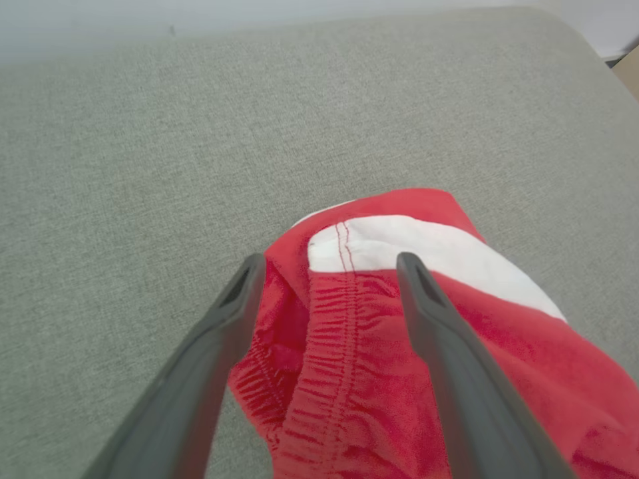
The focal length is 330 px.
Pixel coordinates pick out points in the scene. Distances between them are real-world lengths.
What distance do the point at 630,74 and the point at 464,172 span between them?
1136mm

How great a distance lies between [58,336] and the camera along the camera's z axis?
0.147 meters

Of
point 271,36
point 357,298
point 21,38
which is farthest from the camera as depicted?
point 21,38

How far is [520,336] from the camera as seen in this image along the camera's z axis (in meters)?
0.126

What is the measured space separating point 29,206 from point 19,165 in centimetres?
2.9

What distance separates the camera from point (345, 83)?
0.256 m

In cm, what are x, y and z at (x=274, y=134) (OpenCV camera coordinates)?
(-2.9, -7.0, 22.0)

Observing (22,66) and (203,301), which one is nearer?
(203,301)

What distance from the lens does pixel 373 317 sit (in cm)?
12.1

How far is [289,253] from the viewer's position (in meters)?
0.146

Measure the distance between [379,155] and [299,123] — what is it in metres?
0.060

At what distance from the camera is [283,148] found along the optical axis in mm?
216

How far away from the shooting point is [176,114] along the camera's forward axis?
21.4 centimetres

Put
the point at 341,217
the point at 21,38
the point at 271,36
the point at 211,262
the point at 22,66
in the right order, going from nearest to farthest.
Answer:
the point at 341,217, the point at 211,262, the point at 22,66, the point at 271,36, the point at 21,38

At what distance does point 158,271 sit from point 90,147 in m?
0.091

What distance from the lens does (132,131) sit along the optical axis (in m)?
0.202

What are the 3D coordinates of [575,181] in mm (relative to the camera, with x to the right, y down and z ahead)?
(217, -49, 264)

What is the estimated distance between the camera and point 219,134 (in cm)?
21.2

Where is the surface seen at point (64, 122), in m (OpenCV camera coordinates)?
(-0.153, -0.071, 0.198)

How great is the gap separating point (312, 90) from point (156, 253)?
0.161 metres

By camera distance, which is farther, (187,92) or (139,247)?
(187,92)

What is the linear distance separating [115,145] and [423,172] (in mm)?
198

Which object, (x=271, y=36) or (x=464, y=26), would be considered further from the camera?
(x=464, y=26)
